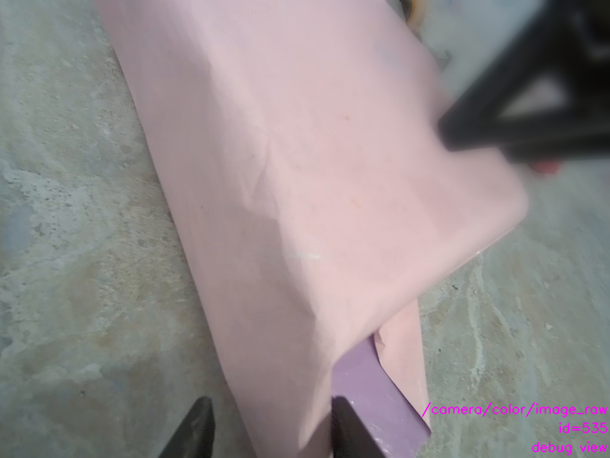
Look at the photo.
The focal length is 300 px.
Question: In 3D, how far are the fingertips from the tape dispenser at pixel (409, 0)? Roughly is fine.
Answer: 36 centimeters.

